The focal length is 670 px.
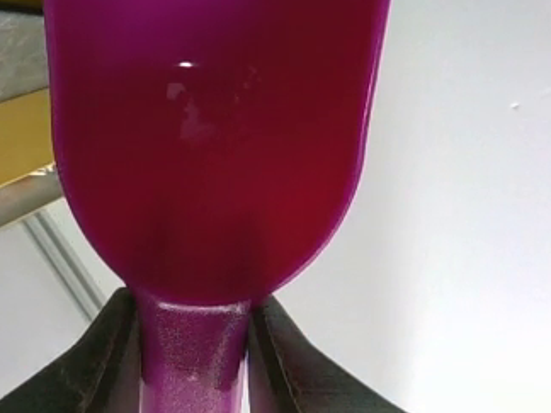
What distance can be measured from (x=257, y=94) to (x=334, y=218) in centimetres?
2.6

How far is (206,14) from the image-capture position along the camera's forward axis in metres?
0.111

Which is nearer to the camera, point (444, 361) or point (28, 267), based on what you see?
point (444, 361)

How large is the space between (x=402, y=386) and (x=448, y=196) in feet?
0.696

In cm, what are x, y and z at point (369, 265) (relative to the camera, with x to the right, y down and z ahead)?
(8.6, 5.5, 63.2)

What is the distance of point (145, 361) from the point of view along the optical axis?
132 mm

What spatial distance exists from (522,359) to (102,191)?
544 mm

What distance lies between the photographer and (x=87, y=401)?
80 mm

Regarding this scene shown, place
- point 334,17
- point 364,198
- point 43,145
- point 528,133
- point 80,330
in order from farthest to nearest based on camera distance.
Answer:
point 80,330 > point 364,198 > point 528,133 > point 43,145 > point 334,17

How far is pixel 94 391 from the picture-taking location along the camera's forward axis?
8.4 centimetres

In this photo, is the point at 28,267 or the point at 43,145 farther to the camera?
the point at 28,267

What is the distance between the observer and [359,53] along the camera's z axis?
0.376 ft

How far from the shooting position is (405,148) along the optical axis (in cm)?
56.7

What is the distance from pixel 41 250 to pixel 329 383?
830mm

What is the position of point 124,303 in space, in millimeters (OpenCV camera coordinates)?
(-29, 18, 125)

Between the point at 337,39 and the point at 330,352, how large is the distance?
2.016ft

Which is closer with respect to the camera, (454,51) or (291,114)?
(291,114)

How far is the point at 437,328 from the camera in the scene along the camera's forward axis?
62.0 cm

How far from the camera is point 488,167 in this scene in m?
0.538

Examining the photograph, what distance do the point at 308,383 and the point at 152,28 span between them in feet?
0.208

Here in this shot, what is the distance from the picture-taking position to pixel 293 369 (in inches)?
3.69

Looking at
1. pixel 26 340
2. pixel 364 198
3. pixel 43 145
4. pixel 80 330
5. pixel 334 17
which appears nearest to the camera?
pixel 334 17

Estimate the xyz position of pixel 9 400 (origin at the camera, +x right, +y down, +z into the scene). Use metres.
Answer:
(-0.034, 0.025, 0.081)
